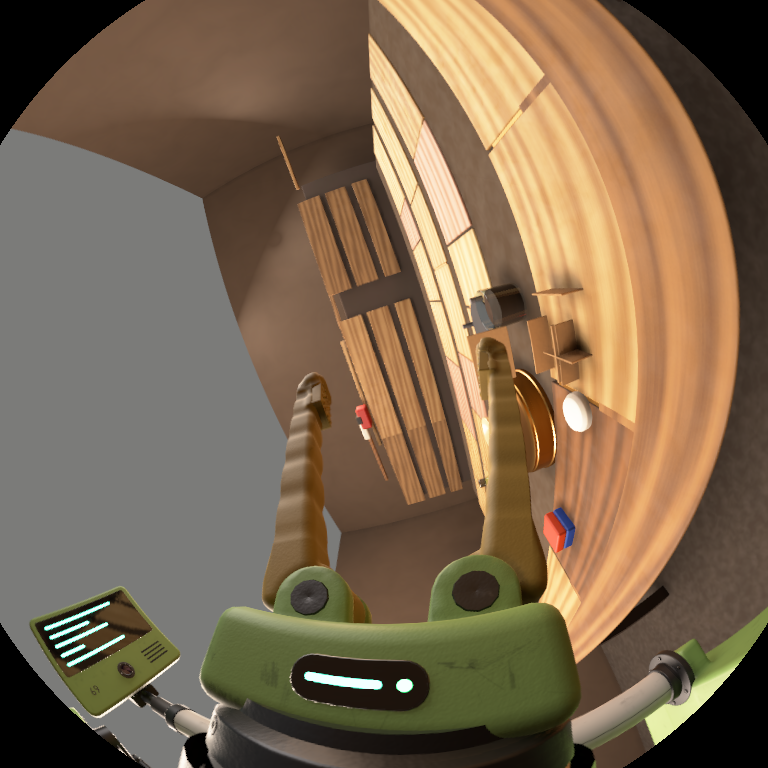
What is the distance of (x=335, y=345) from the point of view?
9.751 ft

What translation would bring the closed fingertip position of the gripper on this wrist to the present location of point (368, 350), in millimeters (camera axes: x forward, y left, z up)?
(2198, 146, 285)

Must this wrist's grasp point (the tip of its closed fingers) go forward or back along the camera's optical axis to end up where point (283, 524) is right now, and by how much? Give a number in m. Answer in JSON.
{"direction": "back", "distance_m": 0.104}

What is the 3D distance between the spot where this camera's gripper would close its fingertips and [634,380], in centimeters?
30.5

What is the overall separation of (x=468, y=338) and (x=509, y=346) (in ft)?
0.250

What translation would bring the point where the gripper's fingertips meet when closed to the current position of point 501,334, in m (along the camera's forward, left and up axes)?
(0.263, -0.192, 0.078)

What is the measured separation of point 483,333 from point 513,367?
0.278 feet

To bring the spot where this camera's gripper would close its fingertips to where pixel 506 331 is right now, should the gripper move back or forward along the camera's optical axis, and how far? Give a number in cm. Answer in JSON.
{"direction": "forward", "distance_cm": 26.0}

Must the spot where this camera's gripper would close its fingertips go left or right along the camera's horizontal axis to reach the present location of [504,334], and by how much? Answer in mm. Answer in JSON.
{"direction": "right", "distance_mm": 197}

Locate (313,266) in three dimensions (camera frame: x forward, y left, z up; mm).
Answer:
(2710, 766, 1277)

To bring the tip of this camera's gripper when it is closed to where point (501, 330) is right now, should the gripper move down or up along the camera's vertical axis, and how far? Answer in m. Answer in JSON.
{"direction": "up", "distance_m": 0.084}

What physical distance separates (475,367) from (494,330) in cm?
7.4

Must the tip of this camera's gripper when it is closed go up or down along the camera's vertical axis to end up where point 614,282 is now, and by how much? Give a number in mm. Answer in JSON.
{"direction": "up", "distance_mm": 112}

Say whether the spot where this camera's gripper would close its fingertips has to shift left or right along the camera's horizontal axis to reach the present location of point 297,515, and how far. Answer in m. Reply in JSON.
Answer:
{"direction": "left", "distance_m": 0.037}

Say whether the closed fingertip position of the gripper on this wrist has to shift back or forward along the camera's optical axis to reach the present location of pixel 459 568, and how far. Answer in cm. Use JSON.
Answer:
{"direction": "back", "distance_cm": 12.7}

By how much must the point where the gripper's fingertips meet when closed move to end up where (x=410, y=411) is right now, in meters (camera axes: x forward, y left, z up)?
(2.381, -0.239, -0.267)

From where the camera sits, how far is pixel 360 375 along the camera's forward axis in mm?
2436

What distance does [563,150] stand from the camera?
0.189 m

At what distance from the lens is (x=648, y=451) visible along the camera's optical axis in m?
0.223

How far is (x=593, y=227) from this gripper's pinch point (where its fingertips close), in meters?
0.301
